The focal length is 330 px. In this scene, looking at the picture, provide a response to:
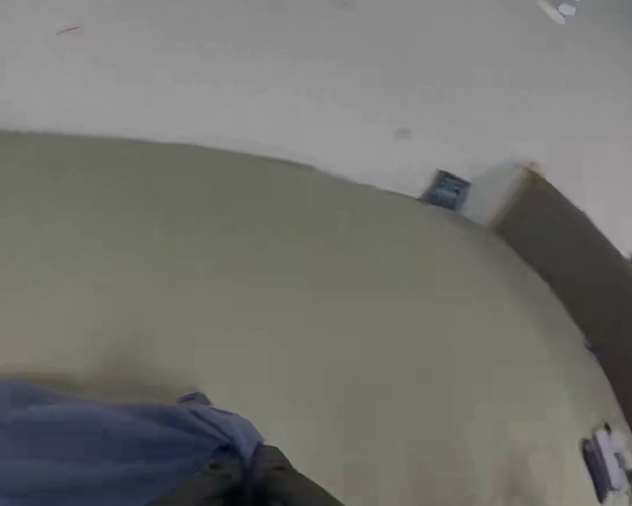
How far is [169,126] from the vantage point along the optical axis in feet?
2.588

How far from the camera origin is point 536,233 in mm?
1054

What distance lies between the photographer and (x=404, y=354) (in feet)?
1.457

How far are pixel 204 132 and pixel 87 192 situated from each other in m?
0.457

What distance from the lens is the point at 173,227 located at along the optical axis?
453 mm

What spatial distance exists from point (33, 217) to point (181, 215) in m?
0.230

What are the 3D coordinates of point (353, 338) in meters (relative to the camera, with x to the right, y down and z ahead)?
(0.051, 0.111, 0.424)

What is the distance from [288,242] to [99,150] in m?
0.456

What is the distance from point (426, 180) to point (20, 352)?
1214 millimetres

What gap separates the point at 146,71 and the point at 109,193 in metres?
0.434

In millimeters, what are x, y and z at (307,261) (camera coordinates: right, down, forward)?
(-13, 13, 520)

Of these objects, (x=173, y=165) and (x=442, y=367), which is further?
(x=173, y=165)

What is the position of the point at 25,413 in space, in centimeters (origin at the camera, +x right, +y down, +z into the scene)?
(-22.1, 11.7, 16.1)

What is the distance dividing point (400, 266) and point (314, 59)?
58.3 cm

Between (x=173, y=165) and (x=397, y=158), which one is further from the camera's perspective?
(x=397, y=158)

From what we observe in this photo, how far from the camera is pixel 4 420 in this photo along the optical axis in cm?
14.8

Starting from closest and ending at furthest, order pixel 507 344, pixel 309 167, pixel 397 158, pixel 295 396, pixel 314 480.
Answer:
pixel 314 480 → pixel 295 396 → pixel 507 344 → pixel 309 167 → pixel 397 158

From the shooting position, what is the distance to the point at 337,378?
36.2cm

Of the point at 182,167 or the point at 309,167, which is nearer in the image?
the point at 182,167

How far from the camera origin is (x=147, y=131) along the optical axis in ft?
2.531

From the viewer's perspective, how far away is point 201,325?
0.338 meters

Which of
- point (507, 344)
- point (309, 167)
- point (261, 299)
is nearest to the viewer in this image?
point (261, 299)

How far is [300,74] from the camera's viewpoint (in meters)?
0.817
